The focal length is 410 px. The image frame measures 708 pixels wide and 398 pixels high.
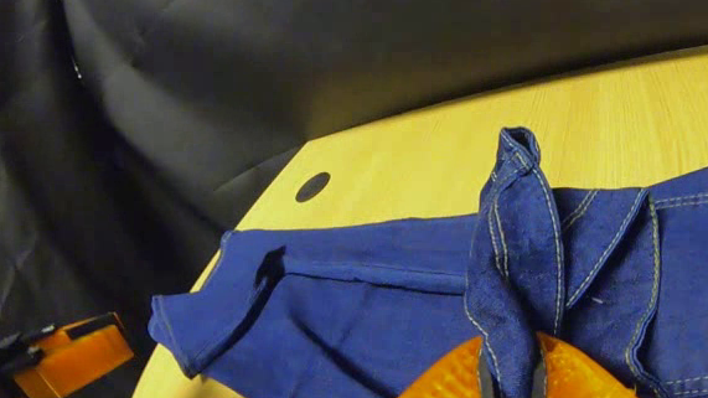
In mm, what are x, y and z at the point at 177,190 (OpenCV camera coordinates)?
(-360, -11, 739)

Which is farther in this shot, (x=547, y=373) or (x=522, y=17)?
(x=522, y=17)

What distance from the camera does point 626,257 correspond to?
14.3 centimetres

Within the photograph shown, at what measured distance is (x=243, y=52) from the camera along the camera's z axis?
1.354 feet

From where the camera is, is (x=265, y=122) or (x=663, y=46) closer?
(x=663, y=46)

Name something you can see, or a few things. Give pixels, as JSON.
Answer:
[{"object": "waist", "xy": [517, 236]}]

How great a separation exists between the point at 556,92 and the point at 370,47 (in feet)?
0.636

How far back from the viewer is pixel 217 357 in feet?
0.909

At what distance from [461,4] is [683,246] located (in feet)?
0.943

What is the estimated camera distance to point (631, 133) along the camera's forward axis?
222mm

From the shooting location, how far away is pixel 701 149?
0.173 m

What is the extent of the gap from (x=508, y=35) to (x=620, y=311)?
292mm

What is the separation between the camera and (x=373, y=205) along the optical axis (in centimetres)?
34.1

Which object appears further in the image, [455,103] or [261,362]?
[455,103]

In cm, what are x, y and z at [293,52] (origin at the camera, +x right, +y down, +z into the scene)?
(-7.8, -17.3, 41.0)

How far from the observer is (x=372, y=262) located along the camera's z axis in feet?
0.811

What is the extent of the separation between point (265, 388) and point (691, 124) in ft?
1.139

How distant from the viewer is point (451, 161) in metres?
0.324
